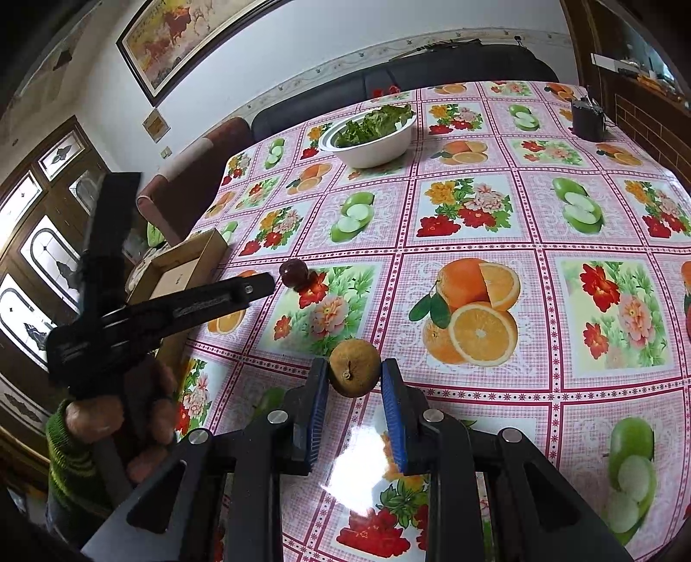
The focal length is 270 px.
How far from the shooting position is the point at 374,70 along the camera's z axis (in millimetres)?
1042

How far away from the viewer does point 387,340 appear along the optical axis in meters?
0.183

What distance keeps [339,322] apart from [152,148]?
2.960 metres

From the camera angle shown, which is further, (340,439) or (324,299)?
(324,299)

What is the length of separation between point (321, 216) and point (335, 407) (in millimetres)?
229

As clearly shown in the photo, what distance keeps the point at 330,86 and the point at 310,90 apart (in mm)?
168

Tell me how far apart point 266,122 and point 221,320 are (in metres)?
1.612

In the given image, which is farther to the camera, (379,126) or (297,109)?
(297,109)

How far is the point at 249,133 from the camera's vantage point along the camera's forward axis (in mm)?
1553

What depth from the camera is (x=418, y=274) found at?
207 millimetres

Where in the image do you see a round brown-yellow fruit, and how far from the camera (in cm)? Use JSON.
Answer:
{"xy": [355, 367], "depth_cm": 11.0}

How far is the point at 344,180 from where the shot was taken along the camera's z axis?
1.158 ft

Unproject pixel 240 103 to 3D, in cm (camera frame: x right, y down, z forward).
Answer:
(-81.9, -141.9, 142.6)

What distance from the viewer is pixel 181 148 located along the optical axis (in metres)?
1.788

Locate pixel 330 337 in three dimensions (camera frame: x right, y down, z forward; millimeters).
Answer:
(-17, 31, 203)

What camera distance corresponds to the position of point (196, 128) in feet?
5.270

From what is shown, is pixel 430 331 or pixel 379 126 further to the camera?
pixel 379 126

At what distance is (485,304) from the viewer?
168 mm

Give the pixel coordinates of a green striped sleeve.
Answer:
(66, 464)
